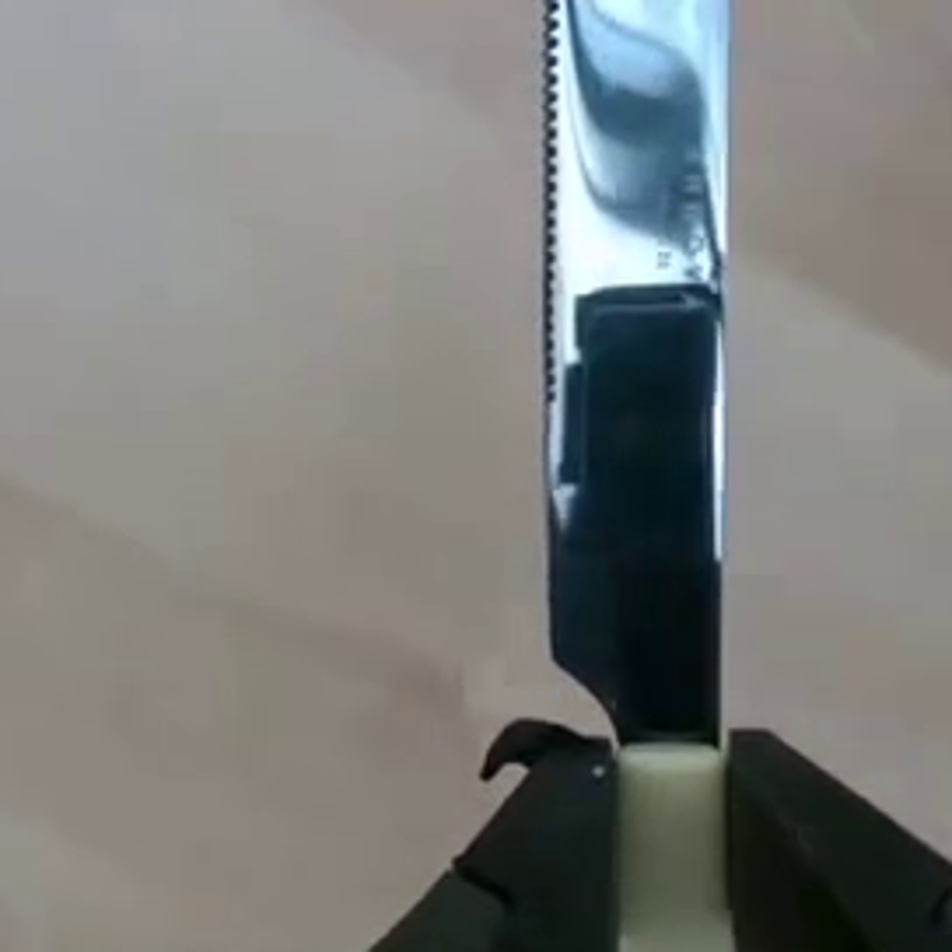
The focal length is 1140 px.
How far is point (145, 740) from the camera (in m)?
0.195
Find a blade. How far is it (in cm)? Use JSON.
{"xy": [635, 302], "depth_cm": 9.7}
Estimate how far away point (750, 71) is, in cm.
18.4
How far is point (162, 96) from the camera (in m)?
0.176
